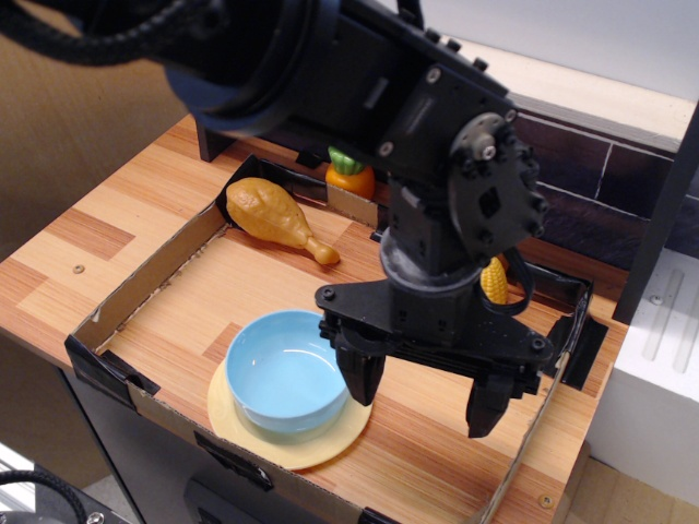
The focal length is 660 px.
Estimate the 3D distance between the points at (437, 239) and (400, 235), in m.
0.024
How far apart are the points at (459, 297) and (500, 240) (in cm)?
3.1
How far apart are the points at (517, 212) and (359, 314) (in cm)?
9.2
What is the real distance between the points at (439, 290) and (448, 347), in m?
0.045
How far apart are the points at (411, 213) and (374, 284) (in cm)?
7.6
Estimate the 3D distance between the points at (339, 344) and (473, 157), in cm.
13.1
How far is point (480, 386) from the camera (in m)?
0.279
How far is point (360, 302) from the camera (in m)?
0.289
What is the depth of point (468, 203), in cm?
20.0
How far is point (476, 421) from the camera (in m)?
0.302
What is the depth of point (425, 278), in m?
0.237
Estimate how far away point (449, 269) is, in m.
0.235
